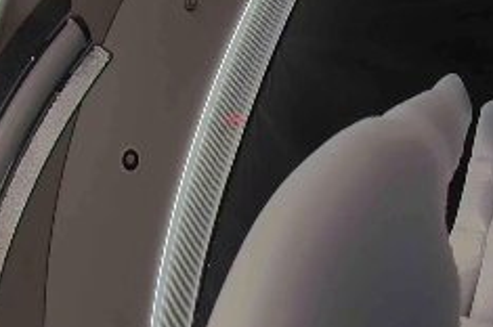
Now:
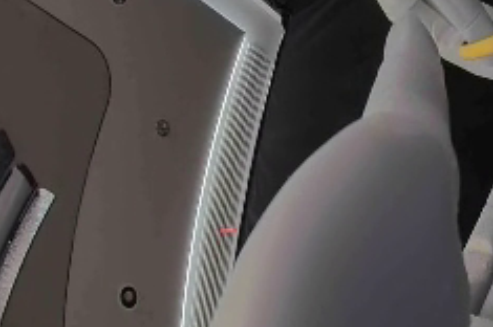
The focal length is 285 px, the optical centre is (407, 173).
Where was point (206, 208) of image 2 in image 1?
[219, 91]
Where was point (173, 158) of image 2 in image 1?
[195, 35]
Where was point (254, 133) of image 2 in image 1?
[277, 31]
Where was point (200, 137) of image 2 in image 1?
[225, 21]
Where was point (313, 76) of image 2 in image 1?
out of view
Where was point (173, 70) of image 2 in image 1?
out of view
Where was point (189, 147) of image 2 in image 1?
[213, 29]
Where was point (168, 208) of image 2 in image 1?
[183, 83]
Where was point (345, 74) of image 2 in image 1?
[381, 6]
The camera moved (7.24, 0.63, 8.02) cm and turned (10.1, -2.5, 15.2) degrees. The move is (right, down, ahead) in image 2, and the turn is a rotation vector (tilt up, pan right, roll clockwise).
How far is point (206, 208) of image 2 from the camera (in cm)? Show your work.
Match in image 1: (219, 91)
Lens distortion: too large to triangulate
Depth ≈ 110.9 cm
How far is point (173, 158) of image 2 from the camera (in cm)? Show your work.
Match in image 1: (195, 35)
Lens distortion: too large to triangulate
Depth ≈ 100.6 cm
